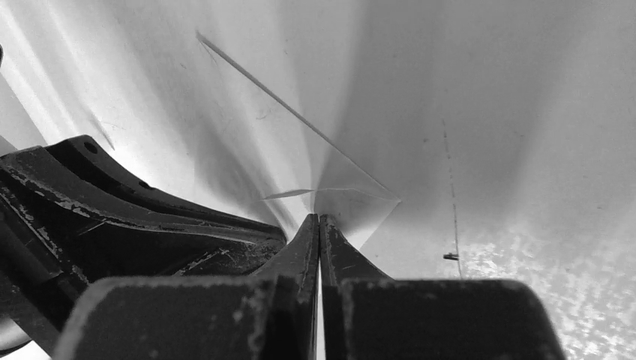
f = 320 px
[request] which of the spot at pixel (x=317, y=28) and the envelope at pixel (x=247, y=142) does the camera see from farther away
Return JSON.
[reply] {"value": "envelope at pixel (x=247, y=142)"}
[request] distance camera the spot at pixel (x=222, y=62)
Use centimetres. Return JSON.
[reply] {"value_cm": 13.9}
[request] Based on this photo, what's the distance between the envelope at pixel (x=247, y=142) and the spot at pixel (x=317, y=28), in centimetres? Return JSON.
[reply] {"value_cm": 7.1}
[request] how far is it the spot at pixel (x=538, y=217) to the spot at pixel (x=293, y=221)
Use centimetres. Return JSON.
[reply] {"value_cm": 10.9}
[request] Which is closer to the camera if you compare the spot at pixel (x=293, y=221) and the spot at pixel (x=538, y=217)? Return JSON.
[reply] {"value": "spot at pixel (x=538, y=217)"}
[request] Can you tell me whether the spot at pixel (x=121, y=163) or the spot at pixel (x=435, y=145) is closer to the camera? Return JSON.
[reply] {"value": "spot at pixel (x=435, y=145)"}
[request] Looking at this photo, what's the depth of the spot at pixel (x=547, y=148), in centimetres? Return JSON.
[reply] {"value_cm": 7.7}
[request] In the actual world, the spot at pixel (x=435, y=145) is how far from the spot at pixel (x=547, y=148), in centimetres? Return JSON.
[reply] {"value_cm": 2.8}
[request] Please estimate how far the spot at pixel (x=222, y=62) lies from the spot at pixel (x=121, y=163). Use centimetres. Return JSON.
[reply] {"value_cm": 23.6}
